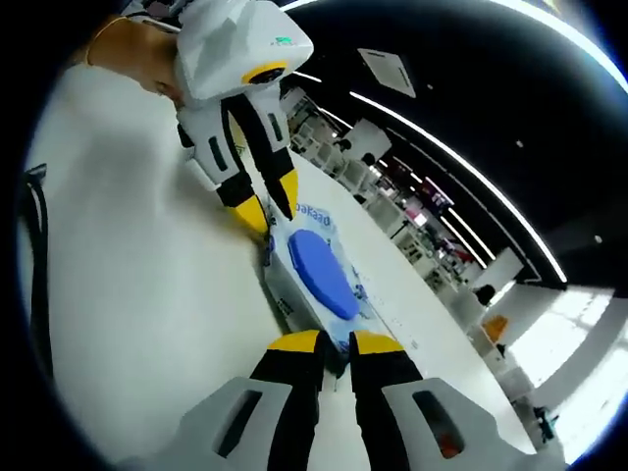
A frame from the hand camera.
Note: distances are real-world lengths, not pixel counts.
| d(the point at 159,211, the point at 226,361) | 115 mm |
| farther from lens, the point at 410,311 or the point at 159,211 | the point at 410,311 |
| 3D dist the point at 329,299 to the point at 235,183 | 126 mm |
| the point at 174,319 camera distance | 77 mm |
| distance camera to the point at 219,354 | 84 mm |
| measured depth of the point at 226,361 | 83 mm |
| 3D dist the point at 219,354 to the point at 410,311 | 388 mm |
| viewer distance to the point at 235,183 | 163 mm |
